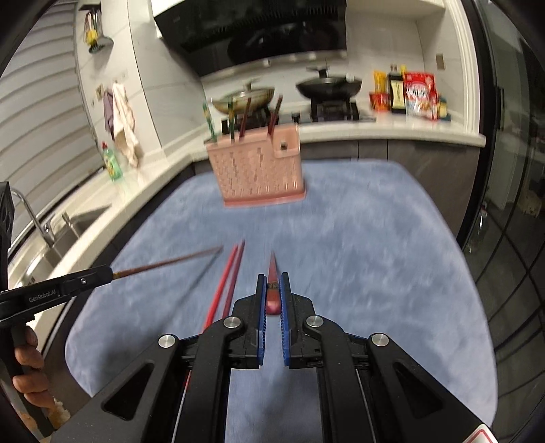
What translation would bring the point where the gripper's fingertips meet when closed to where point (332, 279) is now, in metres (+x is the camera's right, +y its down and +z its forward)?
(0.076, 0.030, 0.137)

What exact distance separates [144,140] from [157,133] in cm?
8.4

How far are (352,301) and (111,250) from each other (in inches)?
22.46

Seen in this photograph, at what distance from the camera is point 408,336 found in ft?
0.581

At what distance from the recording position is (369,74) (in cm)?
90.9

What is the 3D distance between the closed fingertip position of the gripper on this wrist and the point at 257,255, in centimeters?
20.2

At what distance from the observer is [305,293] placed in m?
0.257

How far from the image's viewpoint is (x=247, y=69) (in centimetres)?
97.0

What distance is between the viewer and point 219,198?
51.1 cm

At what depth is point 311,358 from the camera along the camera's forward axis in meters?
0.060

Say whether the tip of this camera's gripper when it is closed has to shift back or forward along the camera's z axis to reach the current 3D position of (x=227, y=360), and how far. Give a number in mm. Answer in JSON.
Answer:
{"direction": "back", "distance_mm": 71}

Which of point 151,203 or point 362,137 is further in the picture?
point 362,137

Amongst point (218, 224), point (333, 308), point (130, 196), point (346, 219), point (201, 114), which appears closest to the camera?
point (333, 308)

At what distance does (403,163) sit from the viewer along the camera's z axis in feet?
2.272

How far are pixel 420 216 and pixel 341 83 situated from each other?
2.194 ft

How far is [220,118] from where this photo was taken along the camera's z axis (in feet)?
4.058

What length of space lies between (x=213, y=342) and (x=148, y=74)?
42.44 inches

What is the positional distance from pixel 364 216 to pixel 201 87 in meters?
1.314

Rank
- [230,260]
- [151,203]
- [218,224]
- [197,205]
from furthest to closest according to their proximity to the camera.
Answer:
[151,203], [197,205], [218,224], [230,260]

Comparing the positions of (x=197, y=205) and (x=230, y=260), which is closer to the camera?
(x=230, y=260)

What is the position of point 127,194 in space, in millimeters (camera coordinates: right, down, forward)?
(-484, -113, 569)

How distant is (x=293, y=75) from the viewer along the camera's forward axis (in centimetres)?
100.3

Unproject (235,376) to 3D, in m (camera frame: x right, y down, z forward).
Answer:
(-0.042, 0.159, 0.185)

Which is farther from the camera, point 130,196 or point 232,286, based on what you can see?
point 130,196

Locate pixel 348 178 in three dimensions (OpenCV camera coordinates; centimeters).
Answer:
(17.7, -12.0, 47.2)

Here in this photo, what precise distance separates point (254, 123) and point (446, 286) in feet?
3.266

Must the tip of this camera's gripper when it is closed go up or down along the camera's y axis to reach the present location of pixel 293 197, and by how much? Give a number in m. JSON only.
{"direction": "up", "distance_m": 0.103}
